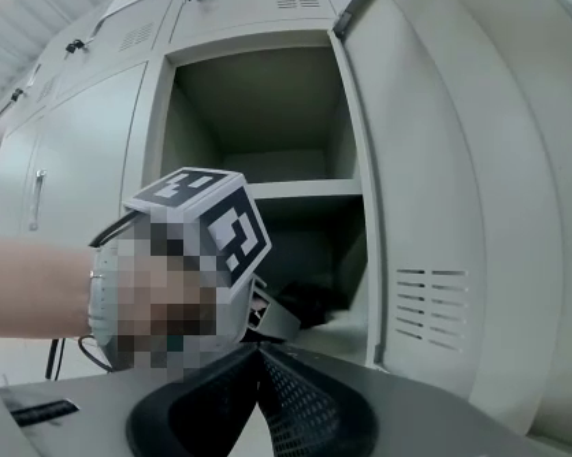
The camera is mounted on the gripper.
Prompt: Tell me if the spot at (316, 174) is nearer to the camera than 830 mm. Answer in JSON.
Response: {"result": true}

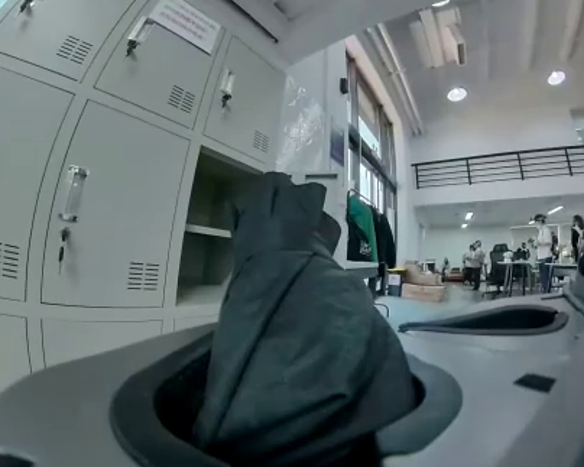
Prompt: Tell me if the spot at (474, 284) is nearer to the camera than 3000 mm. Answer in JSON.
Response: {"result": false}

